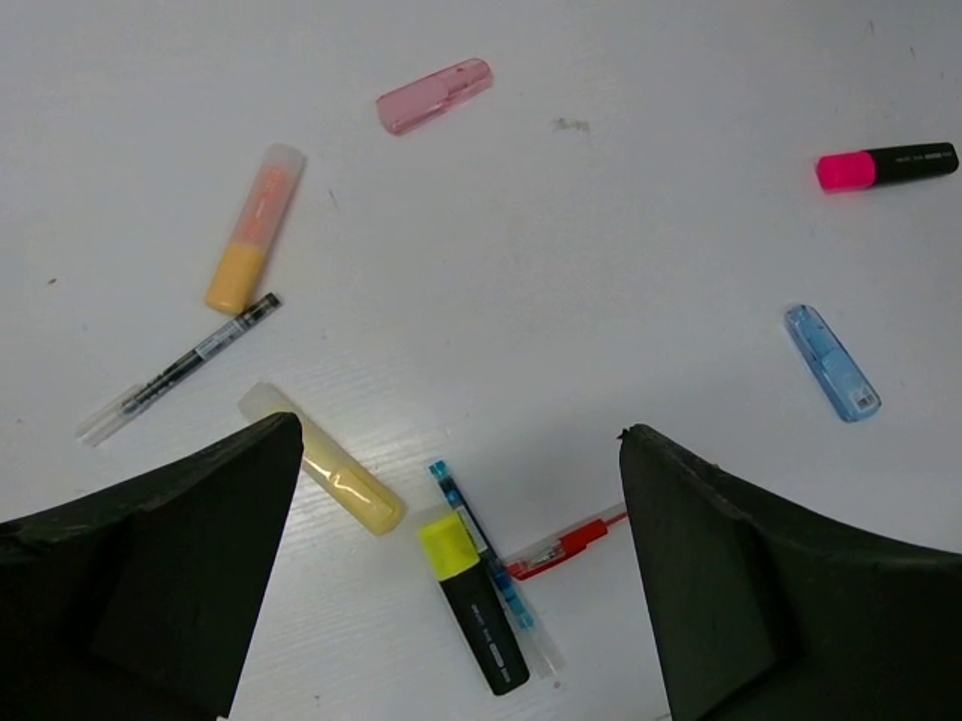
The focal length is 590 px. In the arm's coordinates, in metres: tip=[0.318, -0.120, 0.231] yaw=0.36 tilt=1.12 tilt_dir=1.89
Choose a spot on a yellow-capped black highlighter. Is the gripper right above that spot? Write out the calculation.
Yellow-capped black highlighter: pixel (471, 598)
Spot straight below the gripper: (438, 475)
Gap right in the picture ≈ 0.020 m
Gap up in the picture ≈ -0.071 m
Picture right, in the arm's axes = (cos(yaw), sin(yaw)) = (cos(0.36), sin(0.36)) = (0.936, 0.352)
Picture up, in the arm's axes = (-sin(yaw), cos(yaw)) = (-0.352, 0.936)
Move = gap right × picture right + gap up × picture up = 0.020 × (0.936, 0.352) + (-0.071) × (-0.352, 0.936) = (0.044, -0.059) m
Goal = tip + move = (0.318, -0.120) + (0.044, -0.059) = (0.362, -0.179) m
Length of the move = √(0.044² + (-0.059)²) = 0.074 m
Lined up (within 0.02 m)? 0.074 ≥ 0.02, so no
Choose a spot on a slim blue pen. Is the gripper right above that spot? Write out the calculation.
Slim blue pen: pixel (447, 490)
Spot straight below the gripper: (438, 475)
Gap right in the picture ≈ 0.005 m
Gap up in the picture ≈ -0.009 m
Picture right, in the arm's axes = (cos(yaw), sin(yaw)) = (cos(0.36), sin(0.36)) = (0.936, 0.352)
Picture up, in the arm's axes = (-sin(yaw), cos(yaw)) = (-0.352, 0.936)
Move = gap right × picture right + gap up × picture up = 0.005 × (0.936, 0.352) + (-0.009) × (-0.352, 0.936) = (0.008, -0.007) m
Goal = tip + move = (0.318, -0.120) + (0.008, -0.007) = (0.326, -0.127) m
Length of the move = √(0.008² + (-0.007)²) = 0.011 m
Lined up (within 0.02 m)? 0.011 < 0.02, so yes
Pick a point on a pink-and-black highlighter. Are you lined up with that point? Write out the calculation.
Pink-and-black highlighter: pixel (889, 165)
Spot straight below the gripper: (438, 475)
Gap right in the picture ≈ 0.313 m
Gap up in the picture ≈ 0.220 m
Picture right, in the arm's axes = (cos(yaw), sin(yaw)) = (cos(0.36), sin(0.36)) = (0.936, 0.352)
Picture up, in the arm's axes = (-sin(yaw), cos(yaw)) = (-0.352, 0.936)
Move = gap right × picture right + gap up × picture up = 0.313 × (0.936, 0.352) + 0.220 × (-0.352, 0.936) = (0.216, 0.316) m
Goal = tip + move = (0.318, -0.120) + (0.216, 0.316) = (0.534, 0.196) m
Length of the move = √(0.216² + 0.316²) = 0.383 m
Lined up (within 0.02 m)? 0.383 ≥ 0.02, so no
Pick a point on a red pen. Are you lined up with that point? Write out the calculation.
Red pen: pixel (562, 544)
Spot straight below the gripper: (438, 475)
Gap right in the picture ≈ 0.076 m
Gap up in the picture ≈ -0.040 m
Picture right, in the arm's axes = (cos(yaw), sin(yaw)) = (cos(0.36), sin(0.36)) = (0.936, 0.352)
Picture up, in the arm's axes = (-sin(yaw), cos(yaw)) = (-0.352, 0.936)
Move = gap right × picture right + gap up × picture up = 0.076 × (0.936, 0.352) + (-0.040) × (-0.352, 0.936) = (0.085, -0.011) m
Goal = tip + move = (0.318, -0.120) + (0.085, -0.011) = (0.403, -0.131) m
Length of the move = √(0.085² + (-0.011)²) = 0.086 m
Lined up (within 0.02 m)? 0.086 ≥ 0.02, so no
